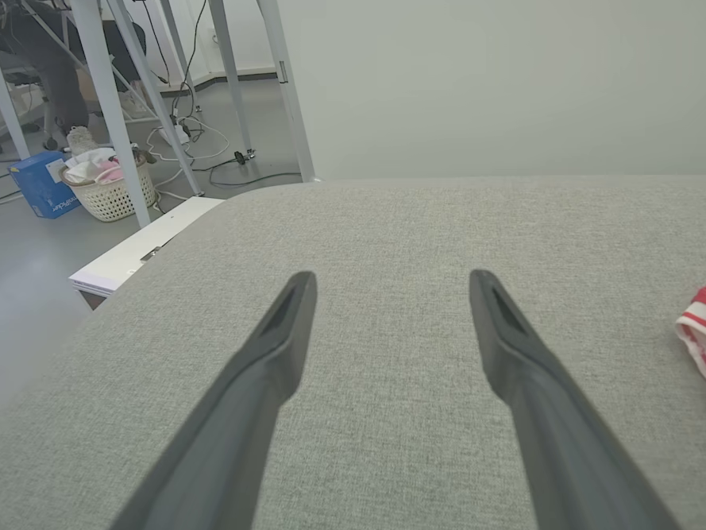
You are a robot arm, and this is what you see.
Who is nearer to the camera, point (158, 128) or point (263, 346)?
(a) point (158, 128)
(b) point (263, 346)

b

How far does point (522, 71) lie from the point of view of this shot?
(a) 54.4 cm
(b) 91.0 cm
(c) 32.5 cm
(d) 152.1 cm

a

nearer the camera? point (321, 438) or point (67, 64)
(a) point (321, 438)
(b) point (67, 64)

a

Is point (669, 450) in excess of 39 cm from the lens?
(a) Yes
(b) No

b

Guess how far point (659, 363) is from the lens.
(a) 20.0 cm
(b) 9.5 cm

a

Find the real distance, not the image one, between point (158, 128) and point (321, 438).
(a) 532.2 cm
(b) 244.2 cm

b

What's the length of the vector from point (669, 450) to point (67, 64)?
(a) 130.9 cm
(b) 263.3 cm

b

